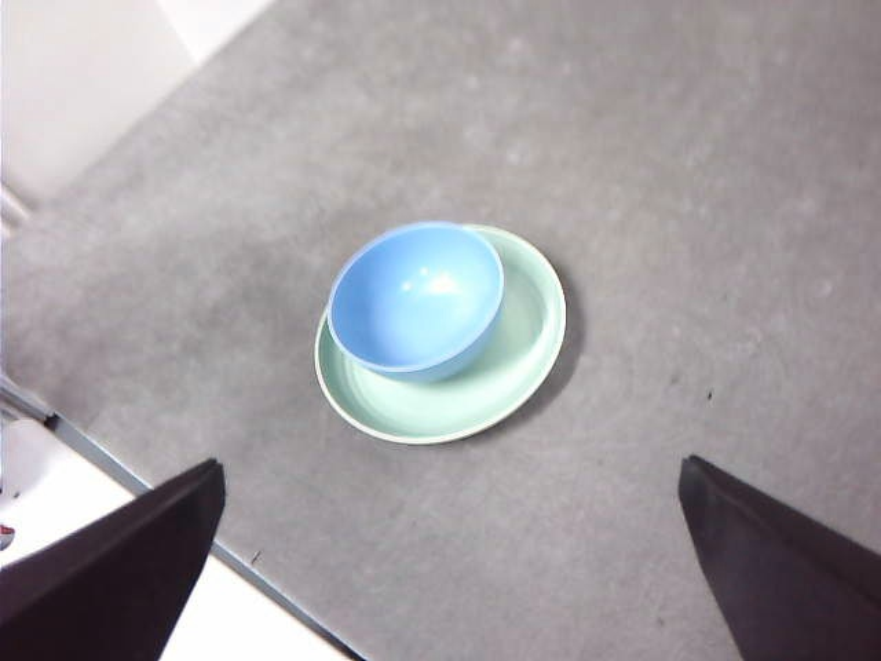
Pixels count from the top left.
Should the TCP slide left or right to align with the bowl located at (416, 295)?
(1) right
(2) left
2
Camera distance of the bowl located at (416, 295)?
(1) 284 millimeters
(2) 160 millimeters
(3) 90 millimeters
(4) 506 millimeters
4
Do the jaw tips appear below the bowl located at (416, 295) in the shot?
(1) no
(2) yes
2
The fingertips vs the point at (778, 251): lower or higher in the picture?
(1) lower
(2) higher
1
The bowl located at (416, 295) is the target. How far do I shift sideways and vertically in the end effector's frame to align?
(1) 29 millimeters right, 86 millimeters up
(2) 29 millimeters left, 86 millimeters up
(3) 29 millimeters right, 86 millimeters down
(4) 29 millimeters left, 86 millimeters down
4
